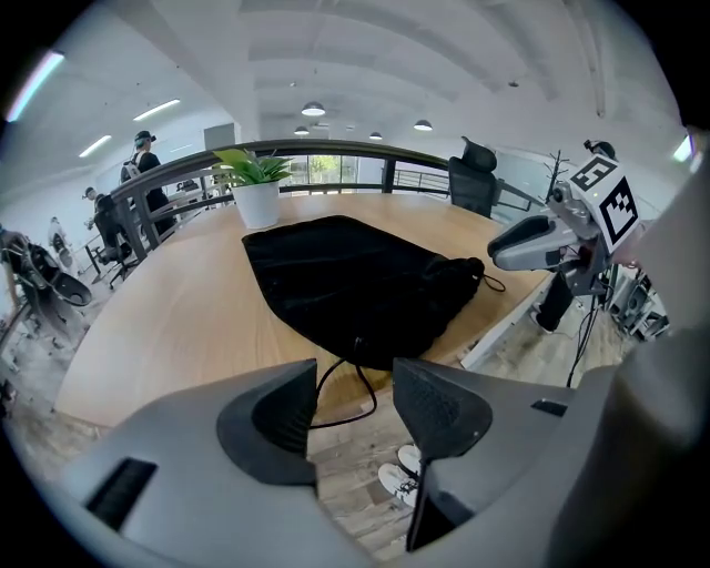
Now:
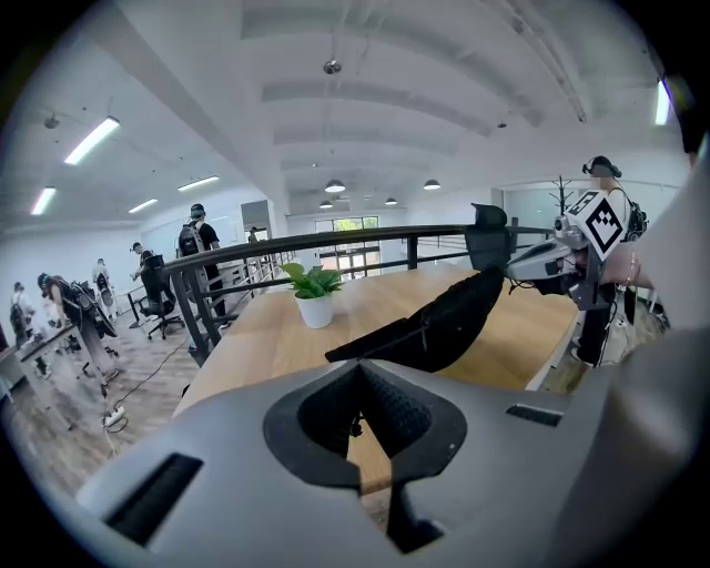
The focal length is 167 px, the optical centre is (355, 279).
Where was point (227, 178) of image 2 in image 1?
[190, 100]
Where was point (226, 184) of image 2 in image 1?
[189, 108]
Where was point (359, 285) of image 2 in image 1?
[325, 198]
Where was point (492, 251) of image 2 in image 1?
[474, 197]
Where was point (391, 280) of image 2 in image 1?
[361, 199]
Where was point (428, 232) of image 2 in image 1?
[410, 158]
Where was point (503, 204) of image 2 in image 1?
hidden
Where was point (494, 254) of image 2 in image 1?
[476, 201]
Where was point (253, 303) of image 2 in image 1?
[197, 218]
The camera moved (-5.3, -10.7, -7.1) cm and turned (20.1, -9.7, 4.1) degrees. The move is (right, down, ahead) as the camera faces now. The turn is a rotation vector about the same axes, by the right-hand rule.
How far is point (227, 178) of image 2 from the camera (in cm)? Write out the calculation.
In image 1: (190, 100)
Lens distortion: too large to triangulate
Depth ≈ 336.1 cm
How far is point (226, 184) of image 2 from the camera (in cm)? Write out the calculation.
In image 1: (189, 108)
Lens distortion: too large to triangulate
Depth ≈ 348.2 cm
